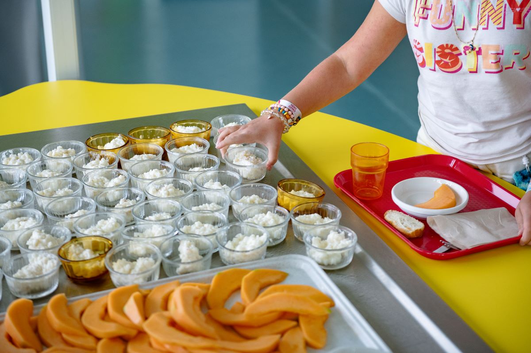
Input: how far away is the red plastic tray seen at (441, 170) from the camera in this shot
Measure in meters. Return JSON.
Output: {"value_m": 1.65}
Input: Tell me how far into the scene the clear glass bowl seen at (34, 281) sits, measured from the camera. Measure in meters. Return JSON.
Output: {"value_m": 1.23}
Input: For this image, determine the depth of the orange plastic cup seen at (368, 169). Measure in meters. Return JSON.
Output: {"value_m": 1.50}
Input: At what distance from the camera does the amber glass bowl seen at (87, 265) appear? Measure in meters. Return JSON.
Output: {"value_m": 1.26}
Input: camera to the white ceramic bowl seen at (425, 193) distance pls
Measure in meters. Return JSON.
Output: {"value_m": 1.53}
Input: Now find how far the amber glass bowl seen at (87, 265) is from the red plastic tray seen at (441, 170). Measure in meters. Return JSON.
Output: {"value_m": 0.75}
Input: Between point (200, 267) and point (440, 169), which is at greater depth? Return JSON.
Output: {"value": "point (440, 169)"}
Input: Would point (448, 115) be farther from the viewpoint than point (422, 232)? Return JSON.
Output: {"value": true}
